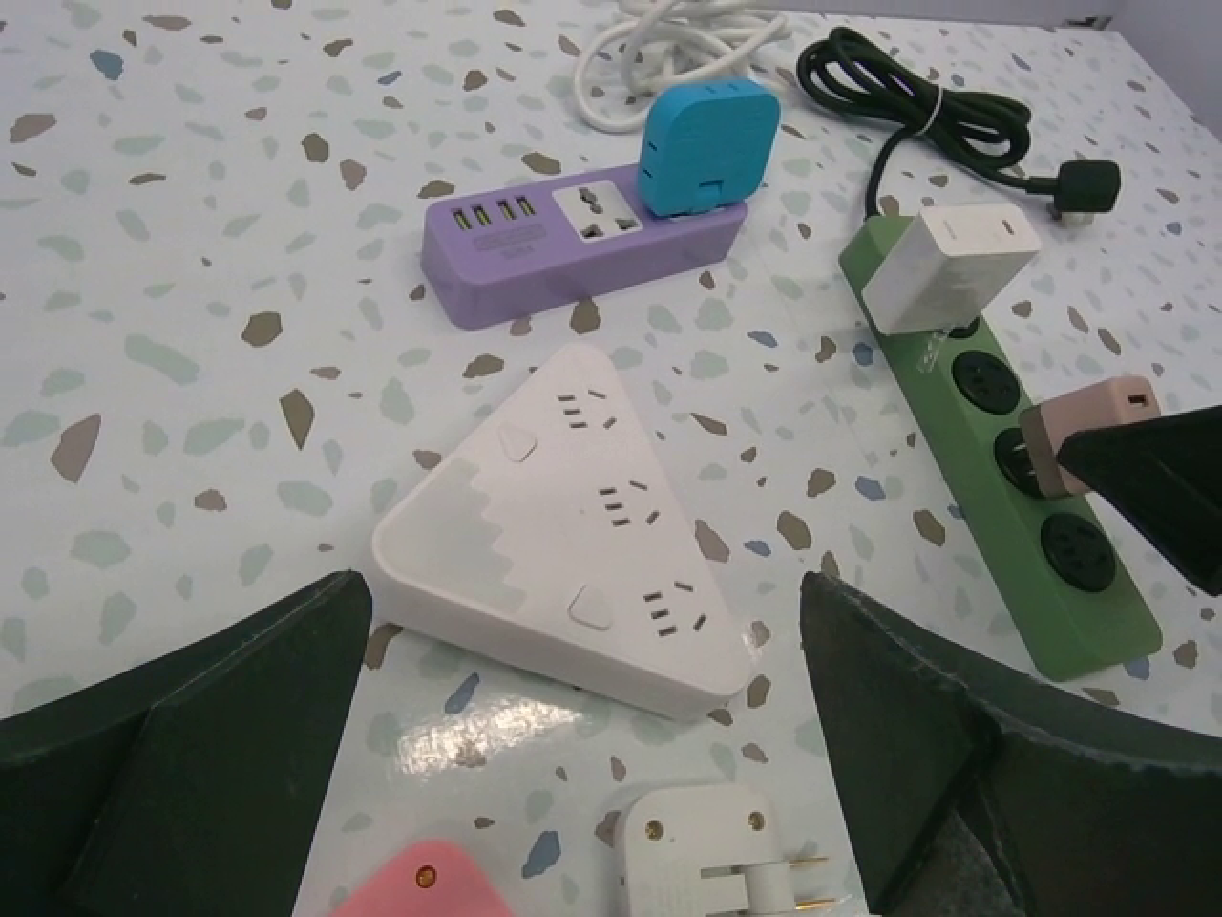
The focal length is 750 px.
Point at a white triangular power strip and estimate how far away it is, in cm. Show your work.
Position in the image: (545, 554)
Opposite edges: (425, 633), (679, 508)
Apparent size = √((679 - 425)² + (633 - 508)²) = 283 px
Actual size ≈ 10.0 cm
Distance from the camera = focal length × actual size / apparent size = 750 × 10.0 / 283 = 26.5 cm
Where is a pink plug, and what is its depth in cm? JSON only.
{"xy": [430, 879], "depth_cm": 21.6}
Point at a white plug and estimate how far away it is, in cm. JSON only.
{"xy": [957, 256], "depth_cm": 31.2}
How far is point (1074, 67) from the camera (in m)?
0.621
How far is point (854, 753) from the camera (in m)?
0.115
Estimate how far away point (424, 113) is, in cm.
39.0
